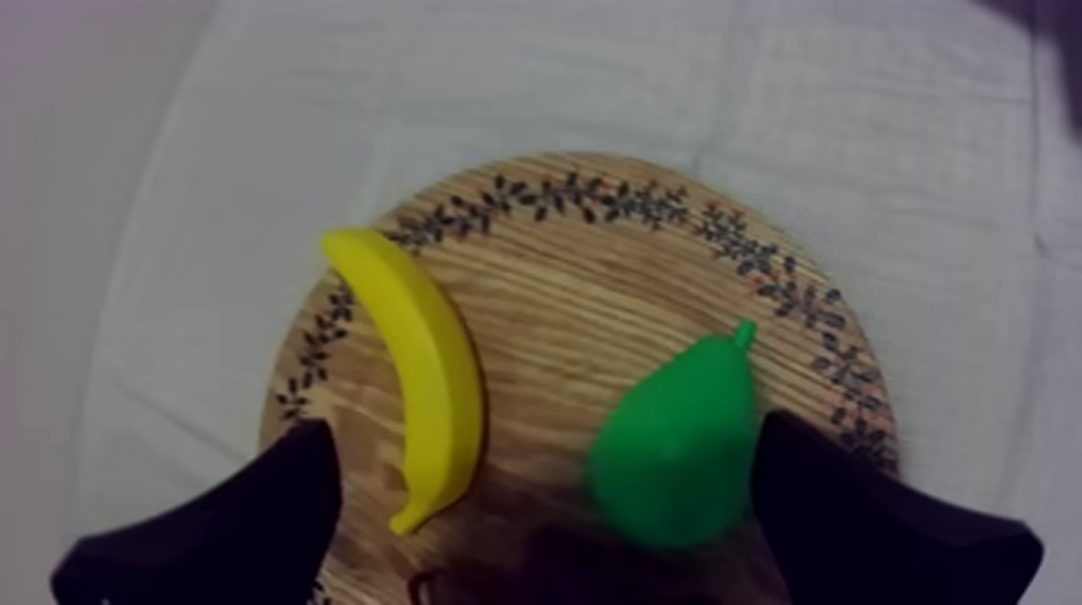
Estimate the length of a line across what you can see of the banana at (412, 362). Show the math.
Actual span ≈ 13.6 cm
Opposite edges: (382, 235), (447, 504)
Span in the image = √((447 − 382)² + (504 − 235)²) = 277 px
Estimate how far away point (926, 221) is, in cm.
25.9
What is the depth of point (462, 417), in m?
0.277
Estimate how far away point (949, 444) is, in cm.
23.7
